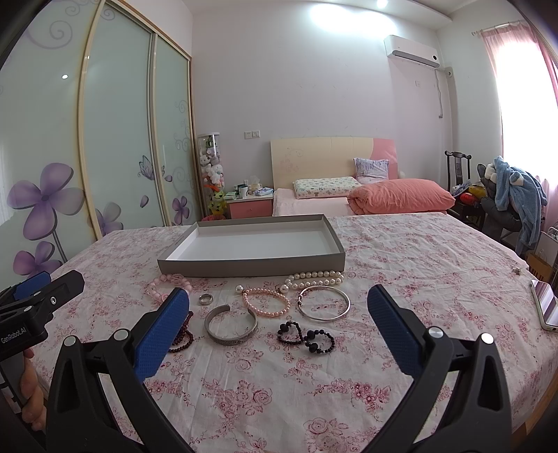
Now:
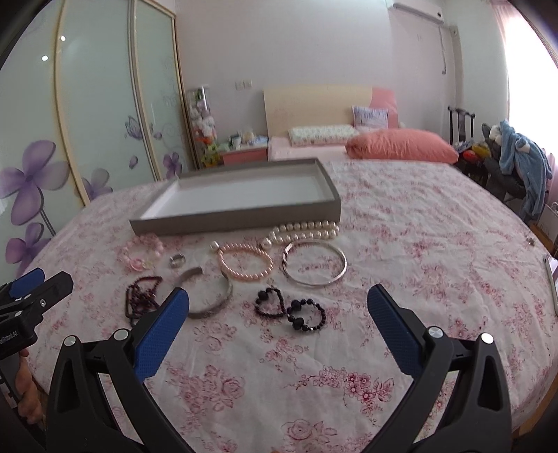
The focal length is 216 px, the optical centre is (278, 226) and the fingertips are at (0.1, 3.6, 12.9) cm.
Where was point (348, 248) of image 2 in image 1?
[351, 292]
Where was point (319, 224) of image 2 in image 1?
[327, 273]
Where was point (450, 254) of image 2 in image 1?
[437, 292]
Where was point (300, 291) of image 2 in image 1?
[313, 324]
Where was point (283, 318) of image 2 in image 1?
[301, 344]
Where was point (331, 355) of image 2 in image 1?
[339, 370]
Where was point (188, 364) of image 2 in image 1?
[222, 380]
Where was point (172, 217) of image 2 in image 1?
[196, 261]
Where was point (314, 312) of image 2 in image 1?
[325, 340]
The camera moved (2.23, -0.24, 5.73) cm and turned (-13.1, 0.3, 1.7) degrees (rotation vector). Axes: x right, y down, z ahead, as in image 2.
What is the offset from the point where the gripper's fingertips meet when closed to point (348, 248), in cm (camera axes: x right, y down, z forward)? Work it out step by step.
In image 1: (351, 292)
Lens distortion: small
Without the rotation = (351, 292) rotated by (13.1, -0.3, -1.7) degrees = (348, 239)
Parallax in y = 239 - 248 = -9 px, too small to triangulate
Depth by eye: about 24.1 cm
Right of the camera: about 8.2 cm
Down from the camera: about 2.6 cm
Offset = (right, down, depth) - fingertips = (8.2, 2.6, 24.1) - (0.1, 3.6, 12.9) = (8.1, -1.0, 11.2) cm
Between the fingers? no
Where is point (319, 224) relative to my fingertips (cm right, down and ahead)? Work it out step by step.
In image 1: (327, 273)
Lens distortion: small
Without the rotation = (327, 273) rotated by (13.1, -0.3, -1.7) degrees = (325, 221)
Parallax in x = 325 - 319 = 6 px, too small to triangulate
Depth by eye: about 27.8 cm
Right of the camera = (x - centre x) * depth / focal length = (319 - 278) * 27.8 / 216 = 5.3 cm
Down from the camera = (y - centre y) * depth / focal length = (224 - 226) * 27.8 / 216 = -0.3 cm
Offset = (right, down, depth) - fingertips = (5.3, -0.3, 27.8) - (0.1, 3.6, 12.9) = (5.2, -3.9, 14.9) cm
Between the fingers? no
